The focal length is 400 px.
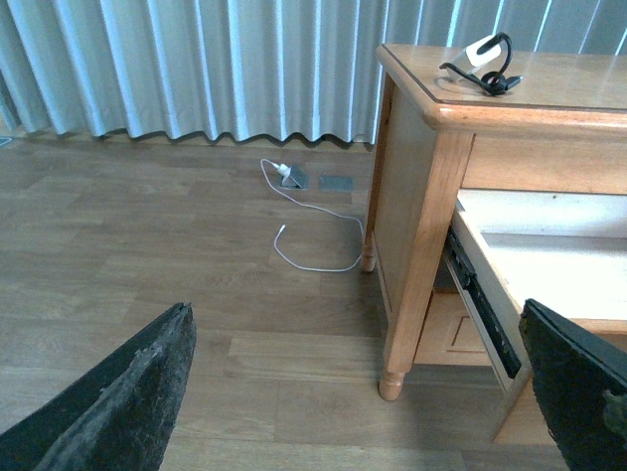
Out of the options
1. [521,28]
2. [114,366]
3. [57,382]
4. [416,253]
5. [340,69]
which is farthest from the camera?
[340,69]

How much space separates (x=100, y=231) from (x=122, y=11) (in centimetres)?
86.0

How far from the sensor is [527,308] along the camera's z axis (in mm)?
97

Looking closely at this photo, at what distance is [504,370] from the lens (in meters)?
0.335

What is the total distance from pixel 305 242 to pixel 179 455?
0.623 metres

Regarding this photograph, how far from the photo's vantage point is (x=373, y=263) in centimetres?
99.3

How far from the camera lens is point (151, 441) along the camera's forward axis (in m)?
0.081

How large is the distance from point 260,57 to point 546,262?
1.358 metres

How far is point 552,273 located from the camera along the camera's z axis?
1.617 ft

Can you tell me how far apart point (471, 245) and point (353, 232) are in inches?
29.12

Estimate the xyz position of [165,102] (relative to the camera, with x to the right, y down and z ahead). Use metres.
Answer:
(-0.593, -0.532, 1.586)

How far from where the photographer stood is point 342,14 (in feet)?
4.823

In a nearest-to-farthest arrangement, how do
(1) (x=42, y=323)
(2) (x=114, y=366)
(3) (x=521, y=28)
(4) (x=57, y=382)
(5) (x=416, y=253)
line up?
1. (2) (x=114, y=366)
2. (5) (x=416, y=253)
3. (4) (x=57, y=382)
4. (1) (x=42, y=323)
5. (3) (x=521, y=28)

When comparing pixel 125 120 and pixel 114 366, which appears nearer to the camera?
pixel 114 366

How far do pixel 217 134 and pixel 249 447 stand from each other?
1.367 metres

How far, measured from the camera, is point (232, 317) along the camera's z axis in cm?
85.4

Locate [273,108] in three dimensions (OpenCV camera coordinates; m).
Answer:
(-0.165, -0.527, 1.652)

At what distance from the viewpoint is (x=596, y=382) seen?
0.073m

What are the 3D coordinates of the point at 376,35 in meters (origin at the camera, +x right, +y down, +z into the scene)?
(0.237, -0.758, 1.502)

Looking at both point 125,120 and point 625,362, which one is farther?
point 125,120

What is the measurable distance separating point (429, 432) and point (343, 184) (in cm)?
94.3

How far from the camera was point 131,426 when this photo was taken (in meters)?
0.072

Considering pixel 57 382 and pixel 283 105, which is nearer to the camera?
pixel 57 382
